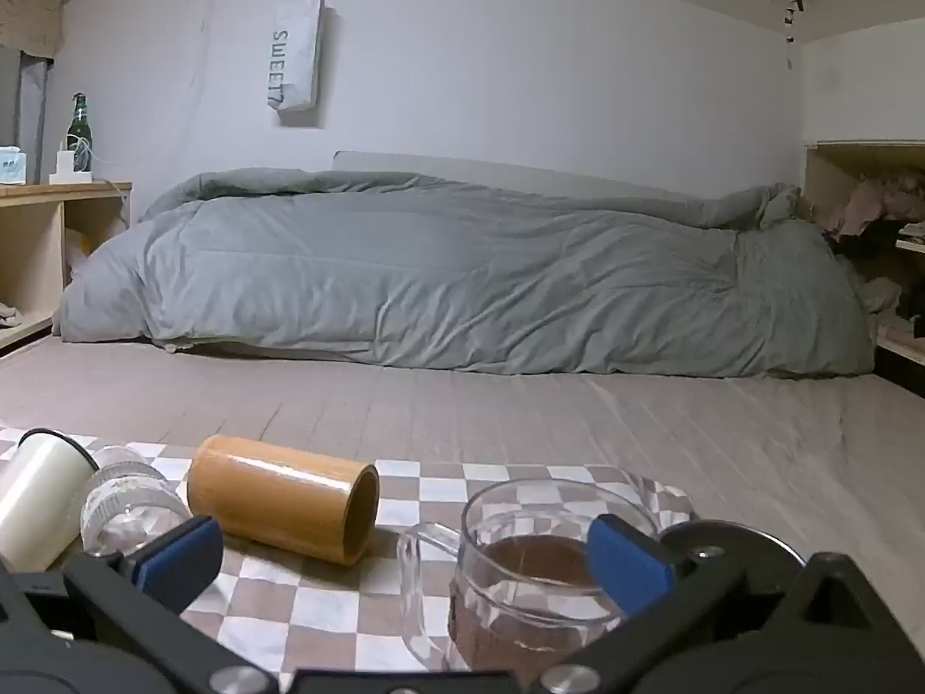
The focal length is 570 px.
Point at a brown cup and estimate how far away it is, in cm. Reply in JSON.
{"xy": [298, 501], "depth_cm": 35.0}
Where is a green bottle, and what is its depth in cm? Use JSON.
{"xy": [78, 141], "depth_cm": 122.8}
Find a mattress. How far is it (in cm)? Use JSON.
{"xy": [854, 467], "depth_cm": 66.7}
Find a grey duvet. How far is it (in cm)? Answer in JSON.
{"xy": [369, 268], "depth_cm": 108.0}
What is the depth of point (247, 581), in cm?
34.1
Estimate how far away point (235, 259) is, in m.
1.051
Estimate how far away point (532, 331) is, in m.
1.080
